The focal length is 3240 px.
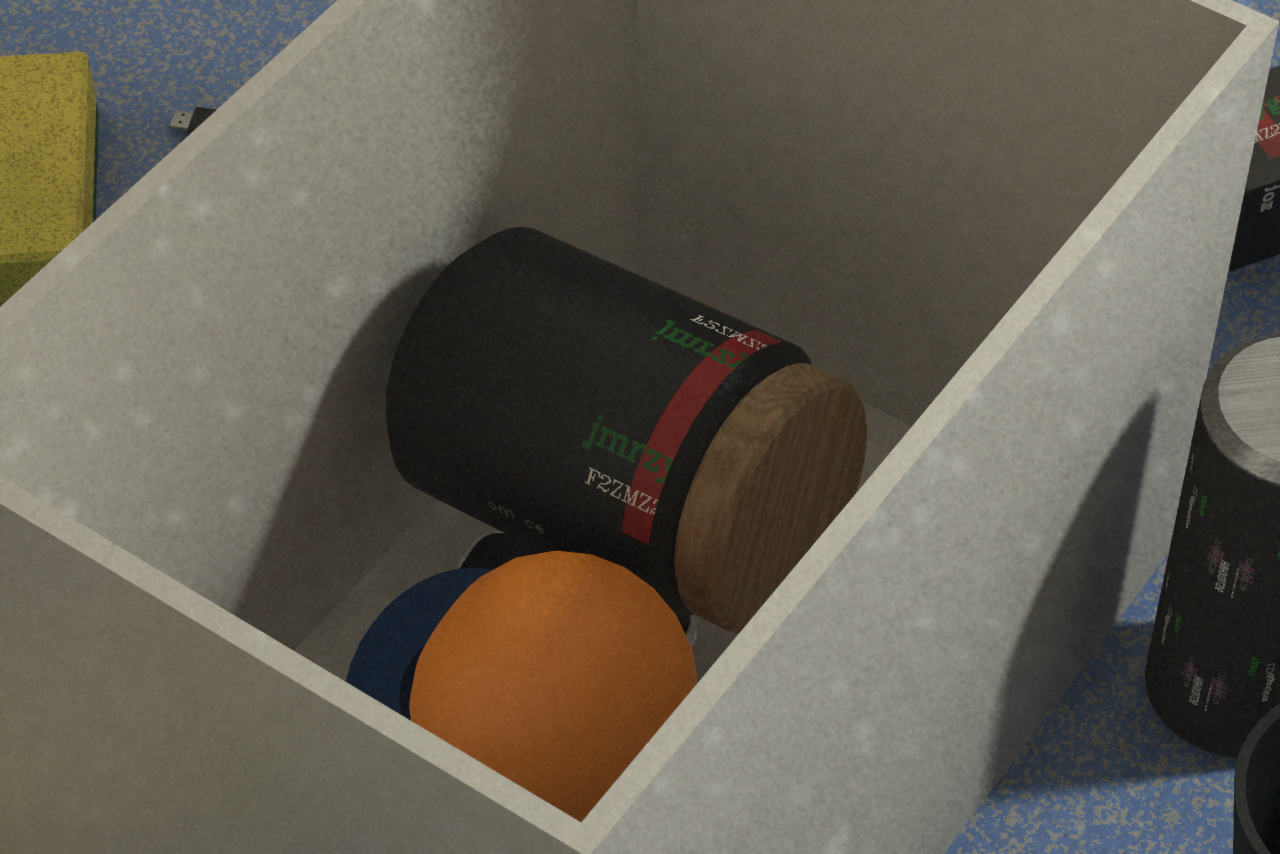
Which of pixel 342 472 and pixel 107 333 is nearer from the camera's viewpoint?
pixel 107 333

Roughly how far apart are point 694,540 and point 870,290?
158 mm

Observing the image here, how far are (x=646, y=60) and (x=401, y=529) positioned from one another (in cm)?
16.0

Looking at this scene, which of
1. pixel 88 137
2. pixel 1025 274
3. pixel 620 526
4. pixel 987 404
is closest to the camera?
pixel 987 404

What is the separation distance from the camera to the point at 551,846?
66.8cm

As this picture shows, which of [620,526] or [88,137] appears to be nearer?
[620,526]

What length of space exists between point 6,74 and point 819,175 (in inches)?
11.50

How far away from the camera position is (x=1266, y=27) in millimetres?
815

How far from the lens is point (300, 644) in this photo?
961 millimetres

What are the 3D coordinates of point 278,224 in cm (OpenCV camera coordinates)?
(-9.3, -5.2, 83.7)

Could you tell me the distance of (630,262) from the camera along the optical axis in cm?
103.9

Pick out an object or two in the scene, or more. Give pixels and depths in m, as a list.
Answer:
- jar [621,423]: 0.857 m

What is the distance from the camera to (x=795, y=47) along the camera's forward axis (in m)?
0.926

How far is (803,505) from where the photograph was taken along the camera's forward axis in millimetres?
880

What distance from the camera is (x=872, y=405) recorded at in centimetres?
101.9

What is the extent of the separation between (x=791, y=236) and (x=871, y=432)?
0.231 feet

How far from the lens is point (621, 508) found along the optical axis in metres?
0.858

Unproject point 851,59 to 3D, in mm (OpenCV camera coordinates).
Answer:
(60, -104, 915)
